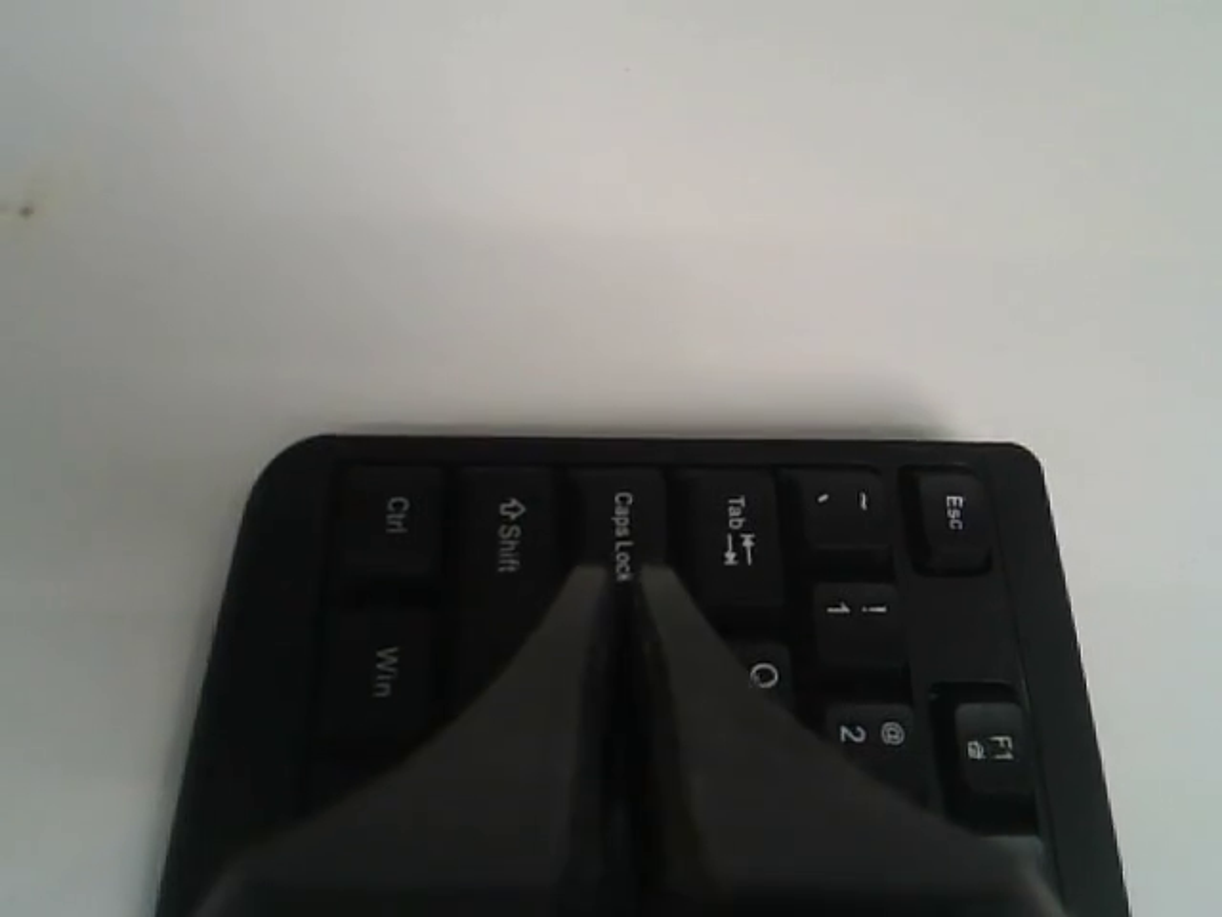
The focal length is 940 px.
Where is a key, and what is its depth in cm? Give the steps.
Pixel: (388, 505)
Opposite edges: (388, 577), (391, 466)
Size in pixels = sqrt((391 - 388)^2 + (577 - 466)^2) = 111 px
Physical size ≈ 1.9 cm
Distance from the camera = focal length * physical size / size in pixels = 940 * 1.9 / 111 = 16.1 cm
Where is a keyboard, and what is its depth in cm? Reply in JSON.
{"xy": [881, 581], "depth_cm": 15.6}
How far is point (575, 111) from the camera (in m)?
0.209
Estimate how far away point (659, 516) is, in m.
0.156
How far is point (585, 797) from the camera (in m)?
0.065
